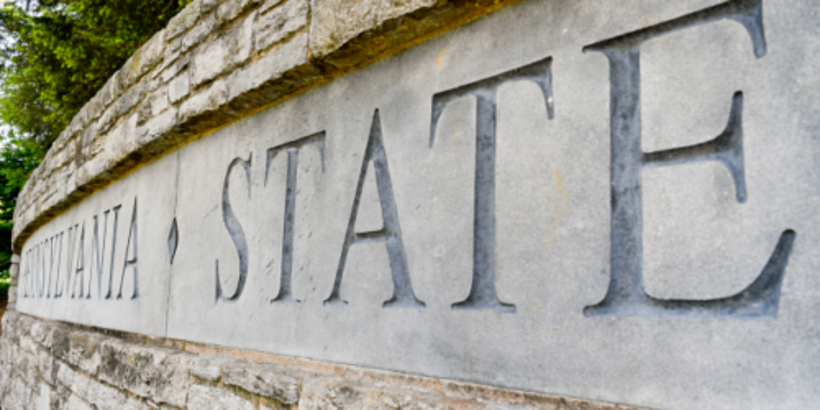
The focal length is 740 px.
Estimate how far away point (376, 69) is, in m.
1.104
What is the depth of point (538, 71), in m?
0.922
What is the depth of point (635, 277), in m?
0.832
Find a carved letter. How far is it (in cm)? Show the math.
Location: (486, 173)
Edges: (476, 307), (499, 74)
Size in pixels = √((499 − 476)² + (307 − 74)²) = 234 px
Real size ≈ 30.0 cm
Depth = focal length × real size / size in pixels = 740 × 30.0 / 234 = 94.9 cm
